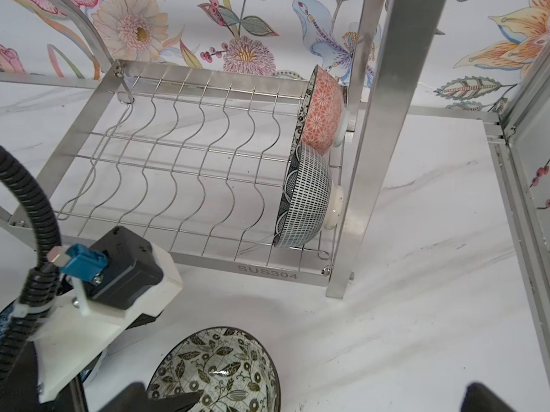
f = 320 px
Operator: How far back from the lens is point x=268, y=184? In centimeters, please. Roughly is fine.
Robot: 43 cm
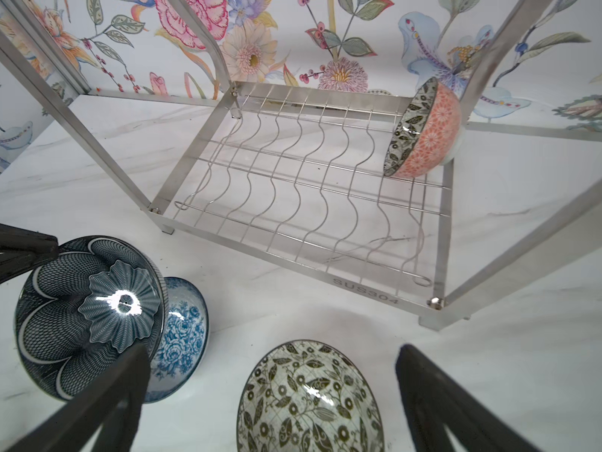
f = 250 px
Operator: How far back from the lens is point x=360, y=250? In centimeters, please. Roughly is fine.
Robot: 35 cm
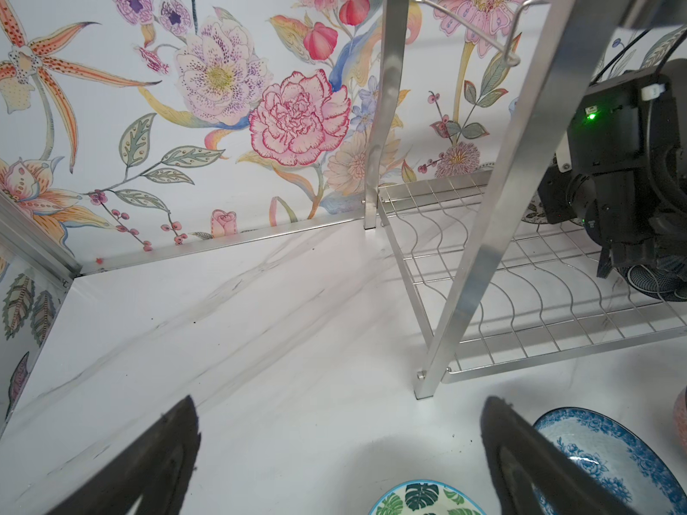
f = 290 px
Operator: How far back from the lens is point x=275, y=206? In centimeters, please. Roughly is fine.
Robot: 53 cm
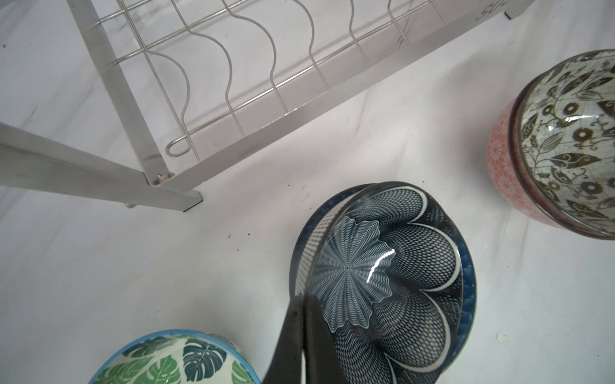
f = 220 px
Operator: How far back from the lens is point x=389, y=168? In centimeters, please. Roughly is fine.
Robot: 20 cm
